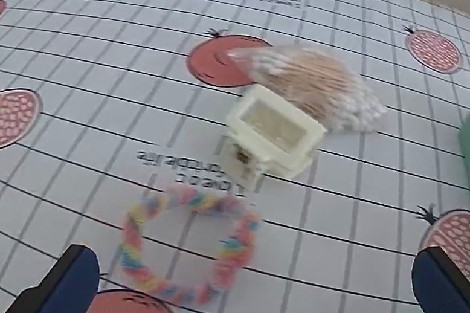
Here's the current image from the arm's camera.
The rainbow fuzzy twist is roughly 6 centimetres across.
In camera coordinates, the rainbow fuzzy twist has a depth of 16 centimetres.
